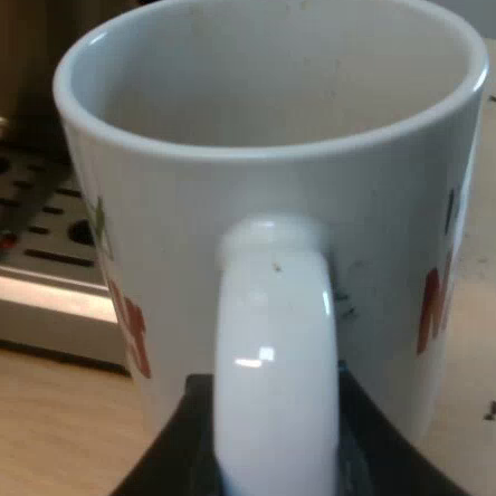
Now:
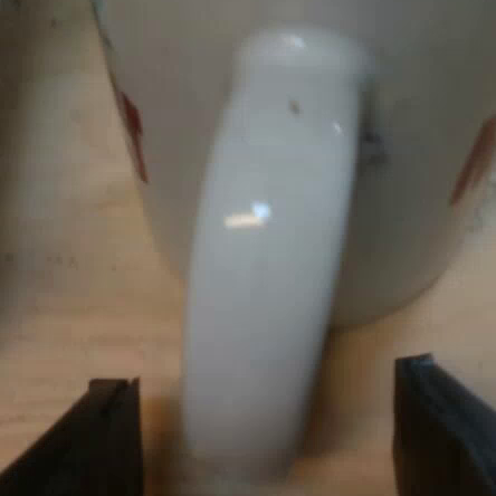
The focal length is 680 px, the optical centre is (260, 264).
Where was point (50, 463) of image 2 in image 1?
on the gripper
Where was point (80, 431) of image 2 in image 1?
on the gripper
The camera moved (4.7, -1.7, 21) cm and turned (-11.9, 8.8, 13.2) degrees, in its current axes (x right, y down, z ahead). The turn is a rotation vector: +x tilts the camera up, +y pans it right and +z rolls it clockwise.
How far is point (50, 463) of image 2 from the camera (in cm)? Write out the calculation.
Match in image 1: it moves with the camera, so can't triangulate
Estimated depth ≈ 8.7 cm
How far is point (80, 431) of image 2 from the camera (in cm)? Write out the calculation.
Match in image 1: it moves with the camera, so can't triangulate
Estimated depth ≈ 9.5 cm
